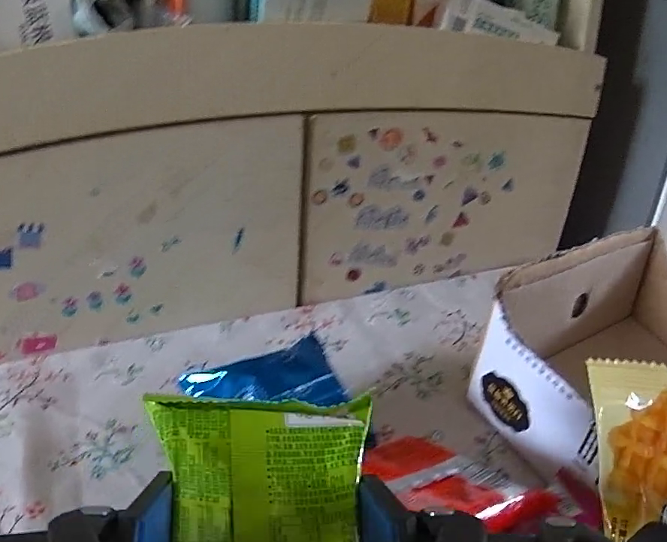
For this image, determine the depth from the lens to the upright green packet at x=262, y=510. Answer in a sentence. Seen from the camera, the upright green packet at x=262, y=510 lies at a depth of 5.3 inches.
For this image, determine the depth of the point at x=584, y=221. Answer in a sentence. Seen from the camera, the point at x=584, y=221 lies at a depth of 23.0 inches.
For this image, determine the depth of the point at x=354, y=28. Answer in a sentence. Seen from the camera, the point at x=354, y=28 lies at a depth of 13.2 inches.
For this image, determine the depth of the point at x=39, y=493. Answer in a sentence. Seen from the camera, the point at x=39, y=493 lies at a depth of 10.1 inches.
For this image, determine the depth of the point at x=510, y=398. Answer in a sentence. Seen from the camera, the point at x=510, y=398 lies at a depth of 12.0 inches.
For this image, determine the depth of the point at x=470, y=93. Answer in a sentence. Seen from the camera, the point at x=470, y=93 lies at a depth of 15.5 inches.
